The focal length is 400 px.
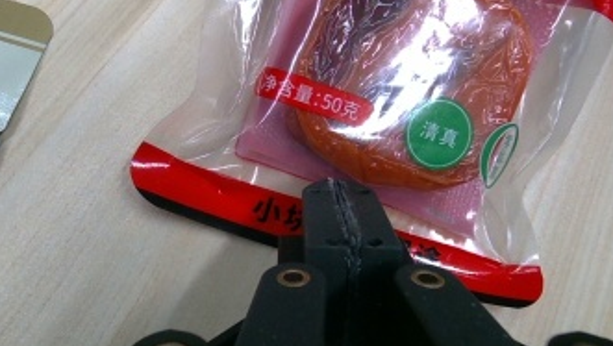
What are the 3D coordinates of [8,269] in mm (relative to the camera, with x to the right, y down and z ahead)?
(-74, 24, 97)

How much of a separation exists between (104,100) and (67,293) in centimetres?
5.3

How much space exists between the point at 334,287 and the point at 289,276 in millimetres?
11

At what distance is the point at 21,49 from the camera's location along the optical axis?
11.2cm

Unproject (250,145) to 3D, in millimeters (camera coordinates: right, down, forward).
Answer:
(-16, -8, 113)

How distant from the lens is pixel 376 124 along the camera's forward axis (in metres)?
0.107

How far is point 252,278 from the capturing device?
10.8cm

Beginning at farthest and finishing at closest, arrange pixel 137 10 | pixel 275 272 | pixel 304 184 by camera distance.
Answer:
pixel 137 10 → pixel 304 184 → pixel 275 272

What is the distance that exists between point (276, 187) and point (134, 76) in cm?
5.4

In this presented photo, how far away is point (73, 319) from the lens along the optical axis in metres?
0.097

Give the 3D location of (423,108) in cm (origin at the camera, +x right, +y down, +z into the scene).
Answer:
(3.1, -1.7, 10.7)

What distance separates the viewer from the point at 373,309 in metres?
0.075

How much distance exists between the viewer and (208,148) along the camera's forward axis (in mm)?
115

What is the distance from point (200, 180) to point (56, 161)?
0.039 metres

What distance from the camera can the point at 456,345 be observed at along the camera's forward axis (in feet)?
0.174

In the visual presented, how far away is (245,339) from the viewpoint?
53mm

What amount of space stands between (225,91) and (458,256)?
0.268 ft

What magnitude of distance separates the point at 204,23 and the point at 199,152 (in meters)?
0.043

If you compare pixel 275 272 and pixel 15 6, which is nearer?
pixel 275 272

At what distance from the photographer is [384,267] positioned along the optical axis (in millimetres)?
74

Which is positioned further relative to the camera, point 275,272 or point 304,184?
point 304,184

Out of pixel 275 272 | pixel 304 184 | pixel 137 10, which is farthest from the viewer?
pixel 137 10
